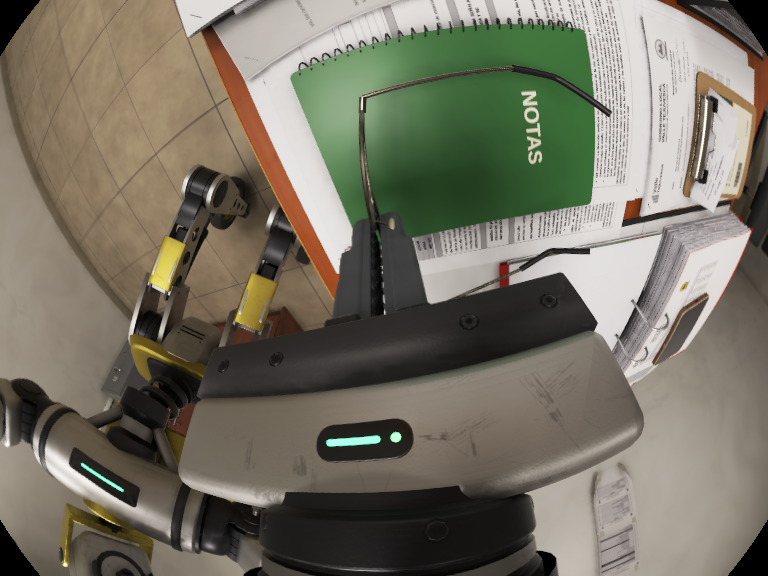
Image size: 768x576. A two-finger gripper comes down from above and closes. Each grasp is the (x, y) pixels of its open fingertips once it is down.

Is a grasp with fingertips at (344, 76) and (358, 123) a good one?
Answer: No

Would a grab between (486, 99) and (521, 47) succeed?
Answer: Yes

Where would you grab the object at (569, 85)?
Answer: [[472, 49], [476, 93]]

